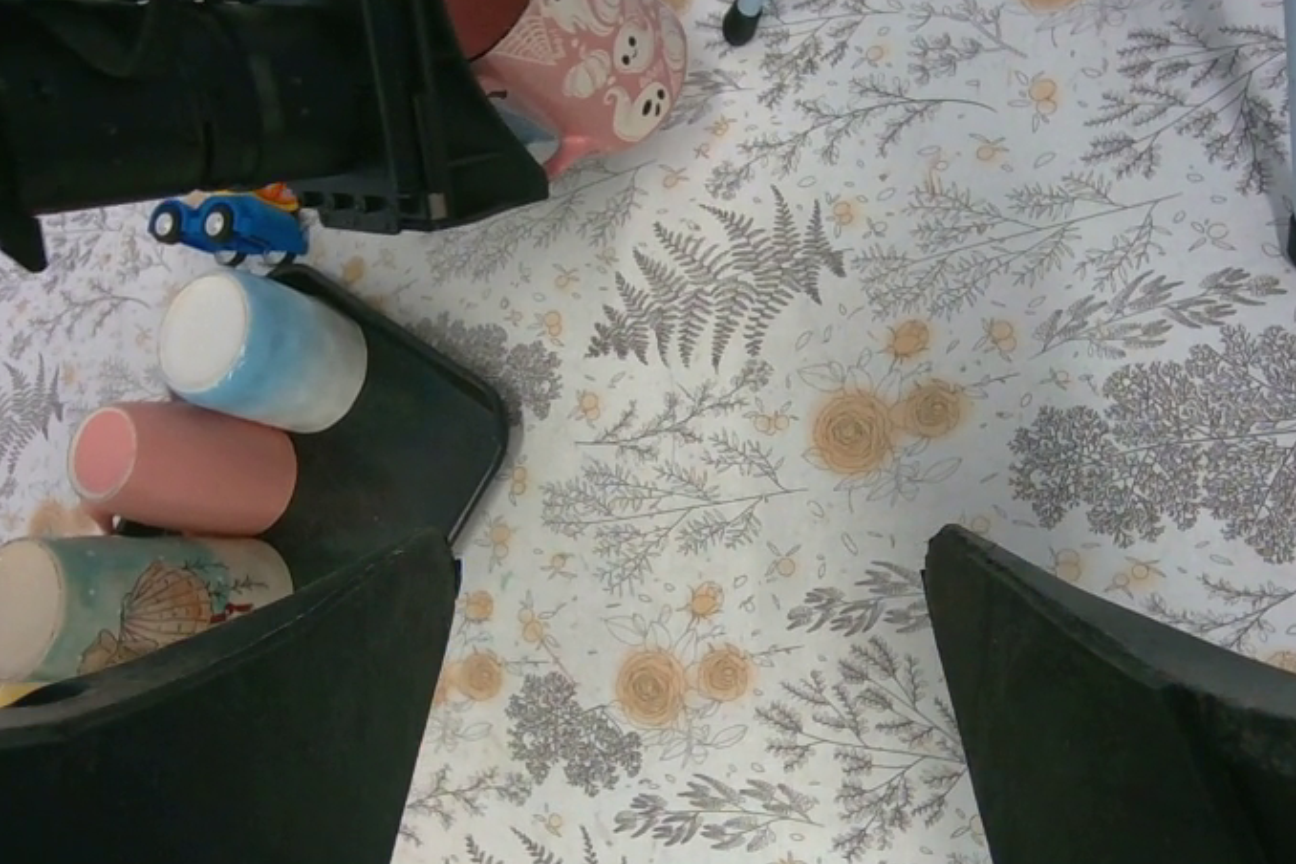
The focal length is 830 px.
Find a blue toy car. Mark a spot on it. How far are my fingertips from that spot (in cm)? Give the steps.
Where the fingertips would meet: at (687, 545), depth ≈ 14.9 cm
Blue toy car: at (236, 228), depth ≈ 53.2 cm
Forward = object depth - fingertip depth = 53.2 - 14.9 = 38.3 cm
Right of the fingertips ≈ -29.5 cm
Down from the fingertips ≈ -15.8 cm
Distance = √(forward² + right² + down²) = √(38.3² + (-29.5)² + (-15.8)²) = 50.9 cm
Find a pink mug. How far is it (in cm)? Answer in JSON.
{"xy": [580, 75], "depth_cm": 35.8}
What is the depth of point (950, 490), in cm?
40.8
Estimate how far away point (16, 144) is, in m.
0.214
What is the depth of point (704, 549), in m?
0.445
